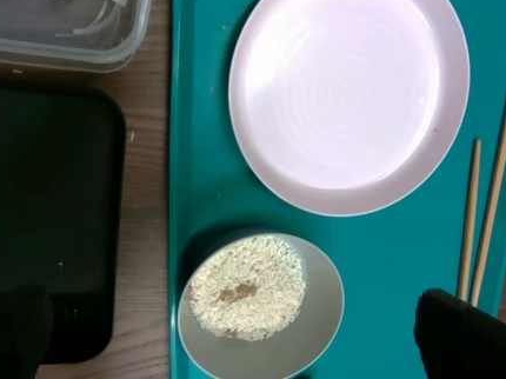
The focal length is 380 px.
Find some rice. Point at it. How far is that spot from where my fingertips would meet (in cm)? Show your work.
Where the fingertips would meet: at (231, 303), depth ≈ 9.5 cm
Rice: at (248, 283), depth ≈ 29.2 cm
Forward = object depth - fingertip depth = 29.2 - 9.5 = 19.7 cm
Right of the fingertips ≈ 1.1 cm
Down from the fingertips ≈ 5.4 cm
Distance = sqrt(forward^2 + right^2 + down^2) = sqrt(19.7^2 + 1.1^2 + 5.4^2) = 20.5 cm
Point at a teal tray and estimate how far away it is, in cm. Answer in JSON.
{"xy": [392, 248], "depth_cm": 33.3}
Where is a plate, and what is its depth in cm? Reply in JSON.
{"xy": [350, 72], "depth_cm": 28.6}
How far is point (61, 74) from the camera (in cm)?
25.3
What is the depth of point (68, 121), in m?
0.260
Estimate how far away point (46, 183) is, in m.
0.265
